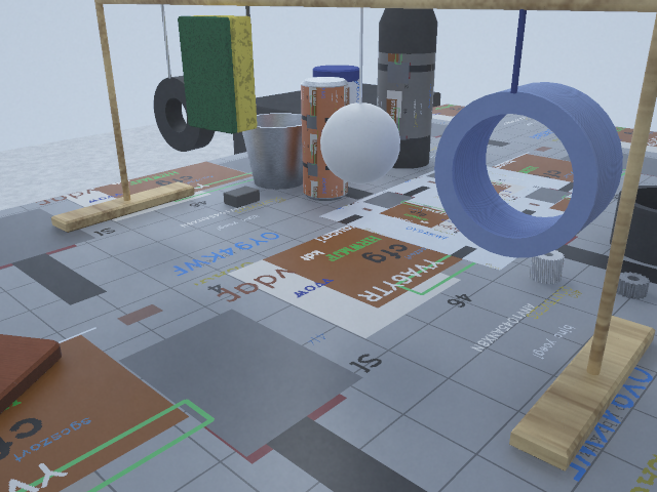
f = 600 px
Question: Tell me how far into the scene the cup at (x=276, y=151) sits, measured from the camera.
Answer: Somewhere near 27.9 inches.

Question: Between the can at (x=314, y=119) and the surface at (x=633, y=300), which is further from where the shot was taken?
Answer: I think the can at (x=314, y=119).

Question: What is the depth value of the gear at (x=547, y=268)?
Answer: 19.3 inches from the camera.

Question: Quick one: the surface at (x=619, y=335) or the surface at (x=434, y=116), which is farther out from the camera?
Answer: The surface at (x=434, y=116), by depth.

Question: Please identify which of the surface at (x=302, y=5) and the surface at (x=395, y=231) is nearest the camera.
Answer: Looks like the surface at (x=302, y=5).

Question: how much further back is the surface at (x=590, y=234) compared to the surface at (x=219, y=99)
Answer: Something like 4.9 inches.

